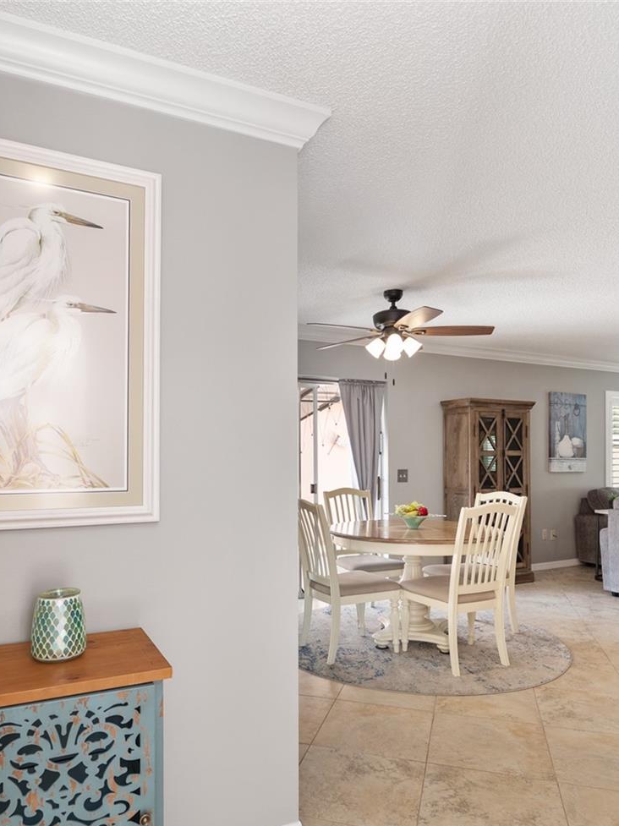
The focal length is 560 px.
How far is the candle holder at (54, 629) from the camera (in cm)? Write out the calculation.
Edge pixels: (58, 588), (58, 662)
Actual size ≈ 18.9 cm
Size in the image = 662 − 588 = 74 px
Distance = focal length × actual size / size in the image = 560 × 18.9 / 74 = 143.0 cm
